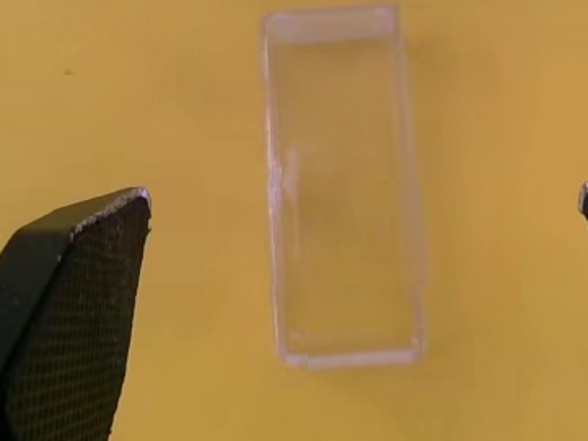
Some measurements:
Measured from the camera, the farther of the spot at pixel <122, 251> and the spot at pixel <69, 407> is the spot at pixel <122, 251>.
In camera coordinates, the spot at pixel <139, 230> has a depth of 0.102 m.
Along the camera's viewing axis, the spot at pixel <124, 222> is 0.094 m out.
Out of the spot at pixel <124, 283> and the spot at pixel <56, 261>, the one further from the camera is the spot at pixel <124, 283>.
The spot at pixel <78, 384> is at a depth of 0.074 m.
